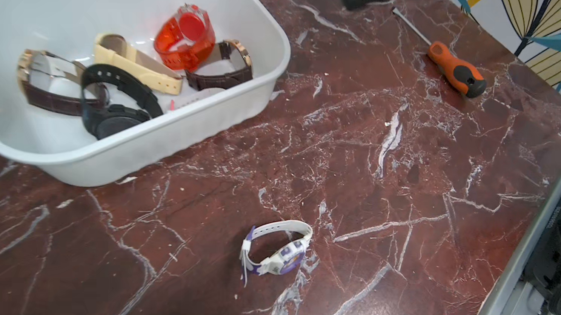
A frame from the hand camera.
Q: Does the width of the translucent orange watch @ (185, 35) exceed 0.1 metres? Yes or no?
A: no
